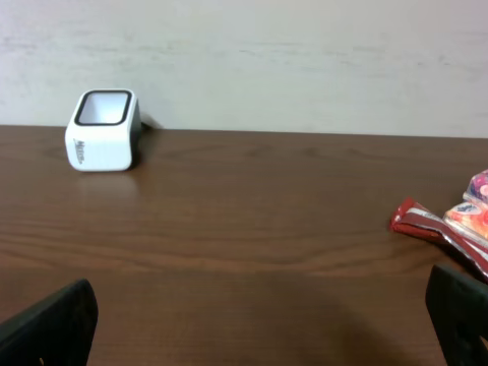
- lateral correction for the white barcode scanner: left
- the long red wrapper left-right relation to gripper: right
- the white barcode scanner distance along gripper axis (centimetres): 37.1
